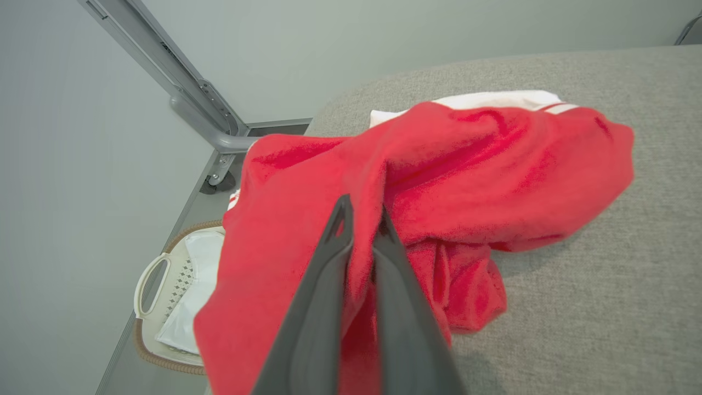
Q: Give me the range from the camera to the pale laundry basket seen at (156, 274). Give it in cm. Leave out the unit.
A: 51.9
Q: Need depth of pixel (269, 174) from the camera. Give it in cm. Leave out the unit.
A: 16.0
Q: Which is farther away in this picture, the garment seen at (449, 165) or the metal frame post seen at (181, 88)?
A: metal frame post
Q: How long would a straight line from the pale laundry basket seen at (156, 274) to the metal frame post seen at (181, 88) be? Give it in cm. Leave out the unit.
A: 42.7
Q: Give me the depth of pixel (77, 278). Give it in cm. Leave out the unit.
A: 46.0
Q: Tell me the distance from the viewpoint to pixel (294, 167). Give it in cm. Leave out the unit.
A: 15.2
